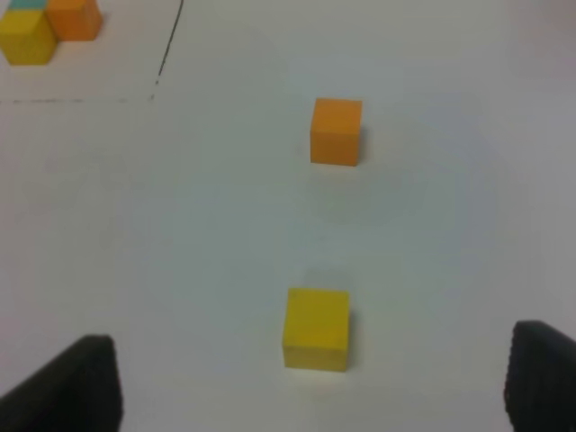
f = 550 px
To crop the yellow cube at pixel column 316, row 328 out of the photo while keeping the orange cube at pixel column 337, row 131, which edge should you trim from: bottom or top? bottom
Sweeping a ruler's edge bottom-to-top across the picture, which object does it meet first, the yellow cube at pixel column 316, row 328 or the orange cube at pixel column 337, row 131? the yellow cube
